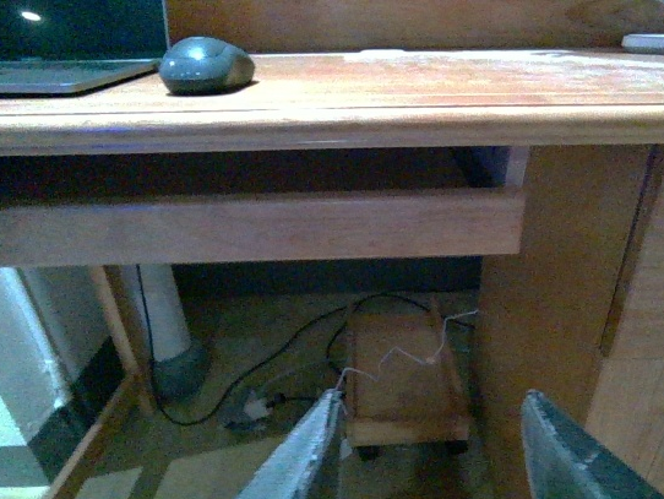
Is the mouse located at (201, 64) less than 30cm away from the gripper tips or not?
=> no
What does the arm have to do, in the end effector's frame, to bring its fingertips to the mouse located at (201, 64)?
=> 15.0cm left, then 4.1cm up, then 32.7cm forward
